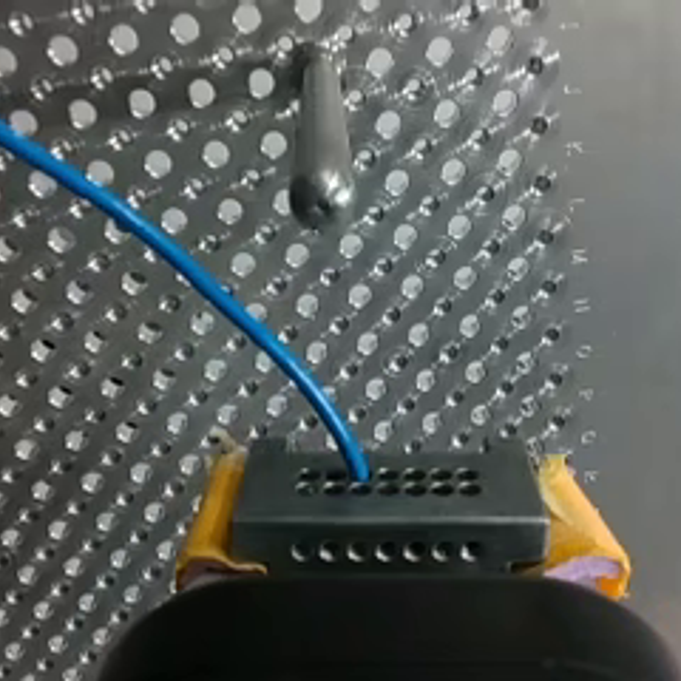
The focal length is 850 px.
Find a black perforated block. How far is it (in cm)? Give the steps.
Location: (392, 503)
Endpoints: (234, 506), (543, 506)
Apparent size = 543 - 234 = 309 px
Real size ≈ 4.0 cm
Distance from the camera = focal length * real size / apparent size = 850 * 4.0 / 309 = 11.0 cm
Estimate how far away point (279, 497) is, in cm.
11.4
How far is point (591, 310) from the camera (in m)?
0.328
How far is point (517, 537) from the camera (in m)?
0.109
